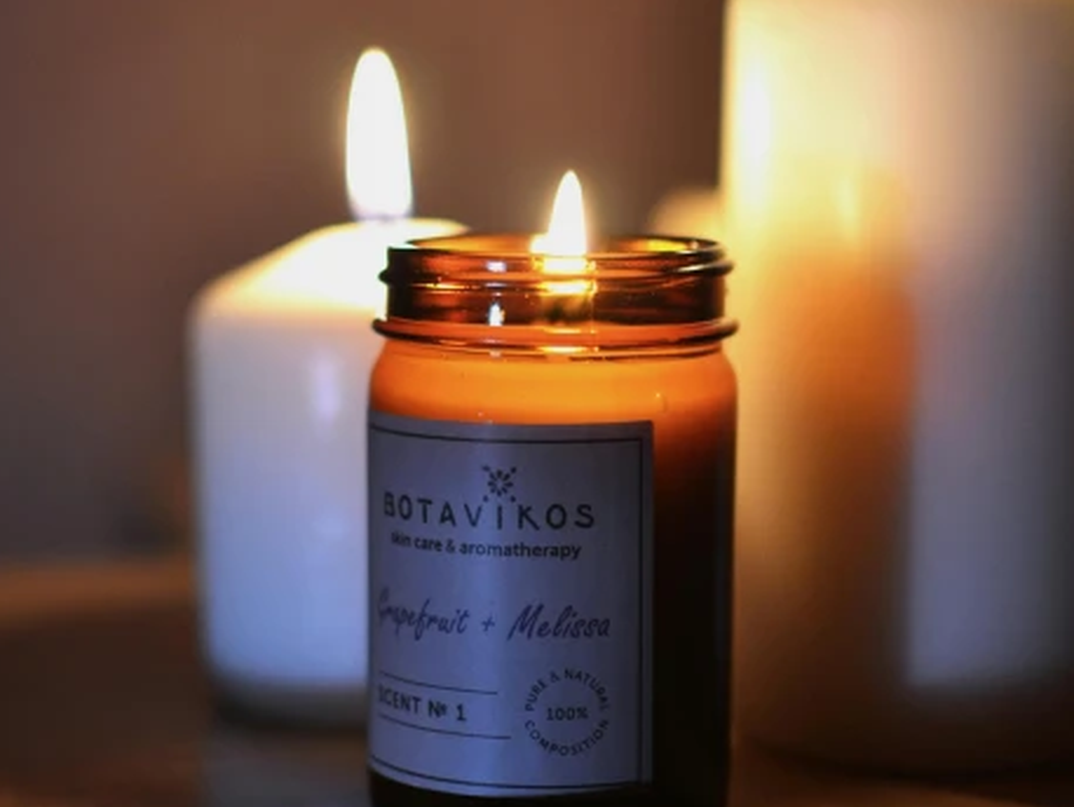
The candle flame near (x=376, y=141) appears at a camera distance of 72.3 cm.
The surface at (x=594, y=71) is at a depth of 89.4 cm.
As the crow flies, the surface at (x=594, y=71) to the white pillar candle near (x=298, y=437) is 22.4 cm.
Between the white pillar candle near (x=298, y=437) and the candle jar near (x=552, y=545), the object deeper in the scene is the white pillar candle.
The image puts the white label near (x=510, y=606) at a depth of 60.5 cm.
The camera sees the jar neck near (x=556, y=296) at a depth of 61.1 cm.
